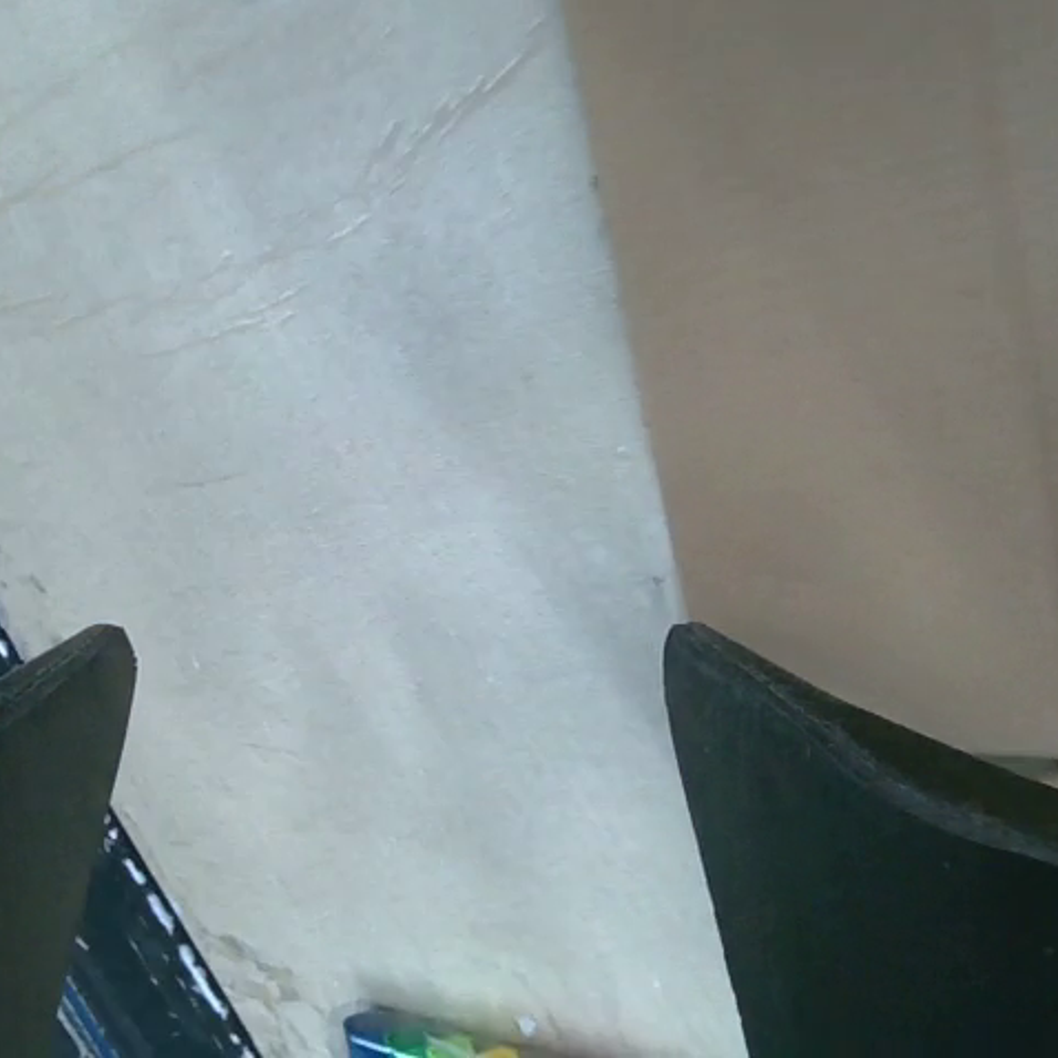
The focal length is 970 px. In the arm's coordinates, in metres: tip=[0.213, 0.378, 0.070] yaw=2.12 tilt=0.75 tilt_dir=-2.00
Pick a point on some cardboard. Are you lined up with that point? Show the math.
Cardboard: at (963, 204)
Spot straight below the gripper: (527, 542)
Gap right in the picture: about 0.070 m
Gap up in the picture: about 0.065 m
Picture right, in the arm's axes = (cos(yaw), sin(yaw)) = (cos(2.12), sin(2.12)) = (-0.522, 0.853)
Picture up, in the arm's axes = (-sin(yaw), cos(yaw)) = (-0.853, -0.522)
Move = gap right * picture right + gap up * picture up = 0.070 * (-0.522, 0.853) + 0.065 * (-0.853, -0.522) = (-0.092, 0.026) m
Target = tip + move = (0.213, 0.378) + (-0.092, 0.026) = (0.121, 0.404) m
Length of the move = sqrt((-0.092)^2 + 0.026^2) = 0.096 m
Lined up (within 0.02 m)? 0.096 >= 0.02, so no
